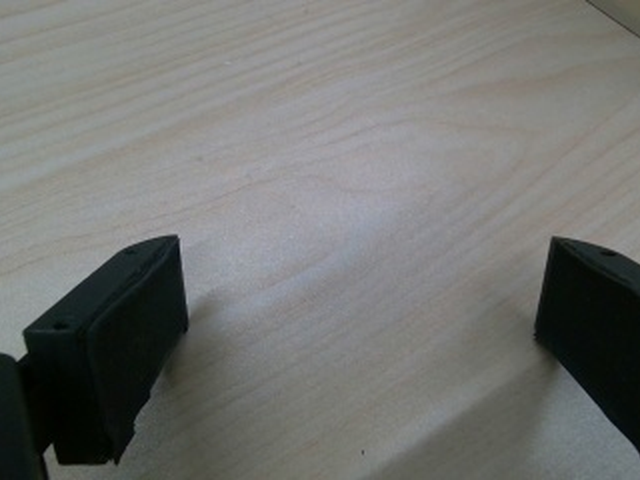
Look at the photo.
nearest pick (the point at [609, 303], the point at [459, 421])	the point at [609, 303]
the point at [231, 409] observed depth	0.119 m
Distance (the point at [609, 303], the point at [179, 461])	0.108 m
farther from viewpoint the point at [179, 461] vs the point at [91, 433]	the point at [179, 461]
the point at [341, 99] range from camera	0.170 m
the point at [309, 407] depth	0.120 m
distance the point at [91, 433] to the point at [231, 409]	0.056 m
